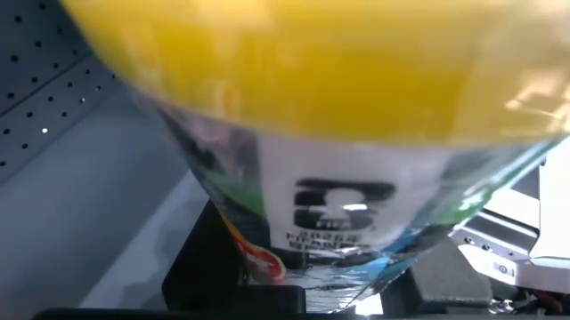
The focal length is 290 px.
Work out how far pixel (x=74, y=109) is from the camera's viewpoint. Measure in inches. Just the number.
12.9
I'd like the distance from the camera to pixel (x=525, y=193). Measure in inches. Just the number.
15.4
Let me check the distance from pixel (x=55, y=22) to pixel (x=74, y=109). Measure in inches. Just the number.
3.6
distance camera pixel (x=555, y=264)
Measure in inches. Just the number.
13.3
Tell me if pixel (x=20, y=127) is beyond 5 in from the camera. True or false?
true
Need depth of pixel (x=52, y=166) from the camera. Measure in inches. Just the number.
12.0
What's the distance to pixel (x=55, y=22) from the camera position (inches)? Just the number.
11.0
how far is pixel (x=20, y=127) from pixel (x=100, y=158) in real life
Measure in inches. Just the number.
2.9
